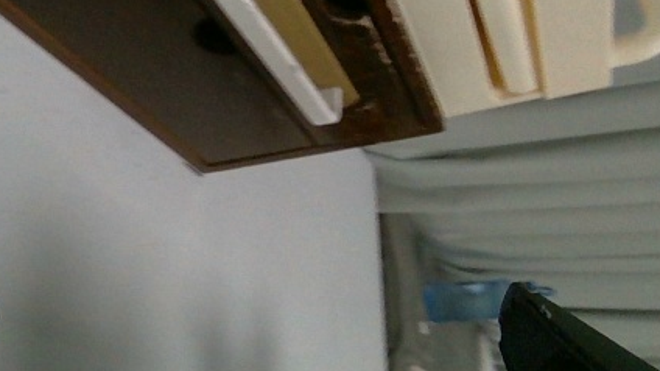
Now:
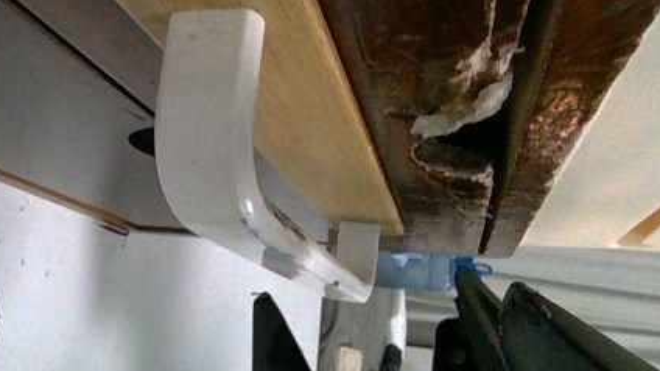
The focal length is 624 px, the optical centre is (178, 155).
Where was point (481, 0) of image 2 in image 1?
out of view
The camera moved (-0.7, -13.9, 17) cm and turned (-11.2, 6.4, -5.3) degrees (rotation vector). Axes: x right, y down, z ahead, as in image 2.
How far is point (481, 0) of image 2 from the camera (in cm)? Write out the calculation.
Match in image 1: out of view, so can't triangulate
Estimated depth ≈ 8.1 cm
